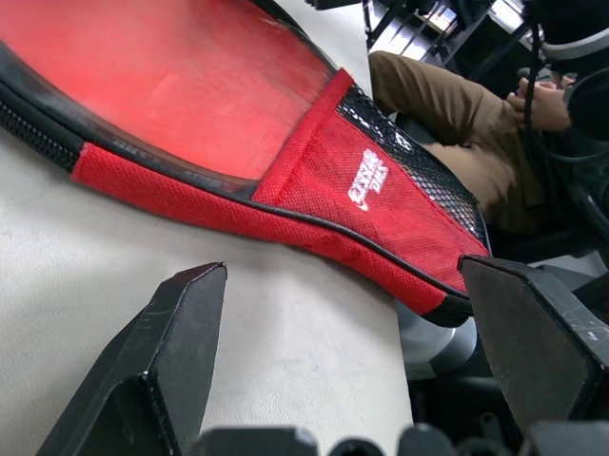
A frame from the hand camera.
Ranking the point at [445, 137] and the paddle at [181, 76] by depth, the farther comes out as the point at [445, 137].
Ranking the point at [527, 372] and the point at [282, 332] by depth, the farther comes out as the point at [282, 332].
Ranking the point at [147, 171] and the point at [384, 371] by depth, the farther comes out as the point at [384, 371].
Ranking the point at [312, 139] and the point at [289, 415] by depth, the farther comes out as the point at [312, 139].
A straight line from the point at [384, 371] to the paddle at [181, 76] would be 0.158 m long.
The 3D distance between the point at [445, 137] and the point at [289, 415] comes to 1.017 m.
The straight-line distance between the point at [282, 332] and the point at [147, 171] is 0.075 m.
